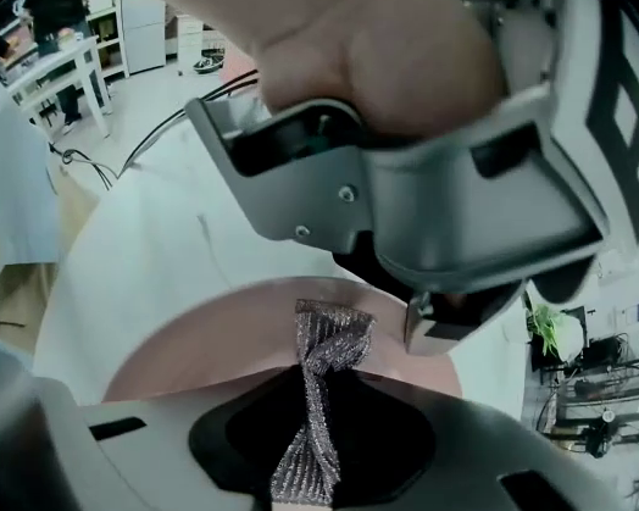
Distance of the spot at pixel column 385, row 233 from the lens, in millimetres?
59
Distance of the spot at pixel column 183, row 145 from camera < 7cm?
No.
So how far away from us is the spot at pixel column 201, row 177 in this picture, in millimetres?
135
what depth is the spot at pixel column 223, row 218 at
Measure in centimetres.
12.7
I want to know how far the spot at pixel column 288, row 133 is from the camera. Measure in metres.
0.076
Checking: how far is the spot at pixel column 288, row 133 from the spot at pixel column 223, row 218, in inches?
3.2
